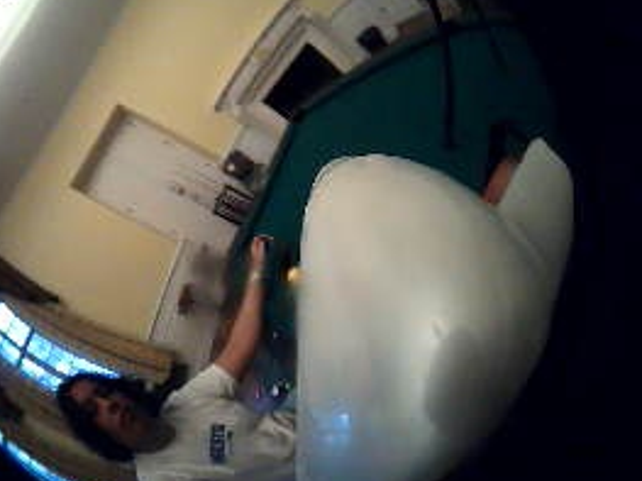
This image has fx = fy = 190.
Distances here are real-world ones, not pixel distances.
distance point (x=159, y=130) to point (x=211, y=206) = 1.59 metres
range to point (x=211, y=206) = 2.60 metres
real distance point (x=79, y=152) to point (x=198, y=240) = 2.48 metres
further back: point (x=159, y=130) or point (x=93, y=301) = Point (x=159, y=130)
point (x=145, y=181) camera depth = 1.84 metres
